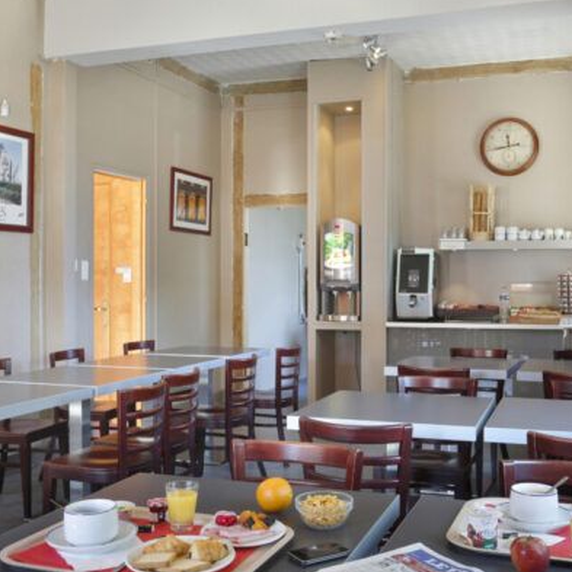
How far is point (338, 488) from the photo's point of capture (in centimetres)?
231

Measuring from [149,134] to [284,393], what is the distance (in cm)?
282

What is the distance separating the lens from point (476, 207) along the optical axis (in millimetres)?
7356

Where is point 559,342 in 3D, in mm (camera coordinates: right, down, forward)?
(2309, 480, 6223)

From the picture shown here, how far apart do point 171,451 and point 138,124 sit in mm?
4087

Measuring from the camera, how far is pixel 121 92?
6.97 meters

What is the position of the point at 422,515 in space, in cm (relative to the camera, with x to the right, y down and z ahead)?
(32, 54, 175)

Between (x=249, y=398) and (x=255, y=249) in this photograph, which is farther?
(x=255, y=249)

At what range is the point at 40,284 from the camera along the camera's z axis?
5962 mm

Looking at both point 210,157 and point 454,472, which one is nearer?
point 454,472

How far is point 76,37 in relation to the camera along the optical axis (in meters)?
5.77

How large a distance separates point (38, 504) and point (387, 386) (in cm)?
322

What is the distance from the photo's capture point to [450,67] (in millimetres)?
7569

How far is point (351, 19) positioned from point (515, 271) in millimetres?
3482

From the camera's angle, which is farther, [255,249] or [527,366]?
[255,249]

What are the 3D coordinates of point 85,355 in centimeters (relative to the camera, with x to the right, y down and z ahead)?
(-160, 56, 616)

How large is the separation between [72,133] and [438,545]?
5259mm

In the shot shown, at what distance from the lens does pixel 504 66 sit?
291 inches

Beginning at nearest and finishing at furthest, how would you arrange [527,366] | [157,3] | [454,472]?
[454,472], [527,366], [157,3]

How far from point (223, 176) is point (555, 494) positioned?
730 centimetres

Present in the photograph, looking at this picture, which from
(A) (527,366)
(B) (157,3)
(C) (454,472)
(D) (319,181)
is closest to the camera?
(C) (454,472)

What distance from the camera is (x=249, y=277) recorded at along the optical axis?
8560 mm

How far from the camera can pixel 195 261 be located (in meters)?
8.19
